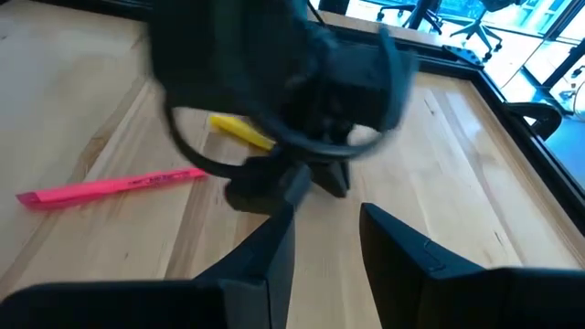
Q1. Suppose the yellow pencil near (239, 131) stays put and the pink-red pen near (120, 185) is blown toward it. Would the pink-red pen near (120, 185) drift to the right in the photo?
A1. Yes

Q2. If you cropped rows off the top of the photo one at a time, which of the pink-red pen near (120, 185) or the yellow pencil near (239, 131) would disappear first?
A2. The yellow pencil

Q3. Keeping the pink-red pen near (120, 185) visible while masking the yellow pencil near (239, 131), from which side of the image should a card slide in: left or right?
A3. Right

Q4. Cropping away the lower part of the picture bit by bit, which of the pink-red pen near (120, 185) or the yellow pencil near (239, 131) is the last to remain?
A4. The yellow pencil

